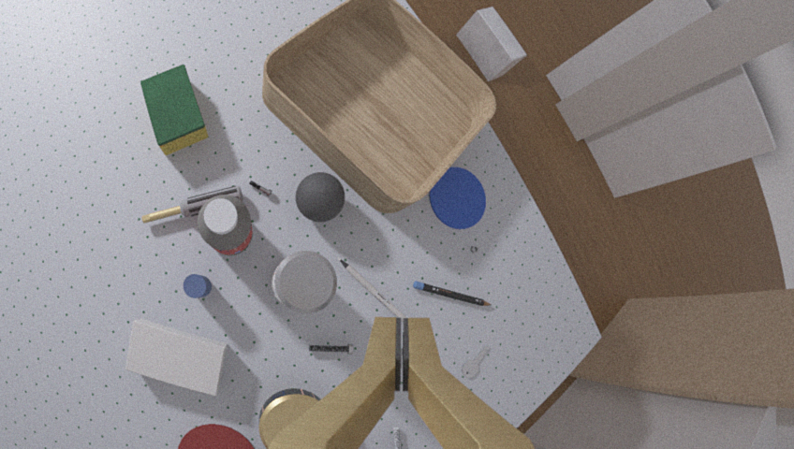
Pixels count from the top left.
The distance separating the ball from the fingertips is 29.0 centimetres.
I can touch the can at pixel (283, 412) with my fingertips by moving 12.6 centimetres to the left, 22.8 centimetres down and 17.6 centimetres forward.
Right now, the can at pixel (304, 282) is 19.1 centimetres from the gripper tips.
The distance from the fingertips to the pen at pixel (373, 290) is 32.6 centimetres.
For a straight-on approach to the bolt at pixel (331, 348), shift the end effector 7.9 centimetres to the left and 18.8 centimetres down.
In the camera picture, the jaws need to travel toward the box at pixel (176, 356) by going down.
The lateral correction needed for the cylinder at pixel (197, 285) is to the left.
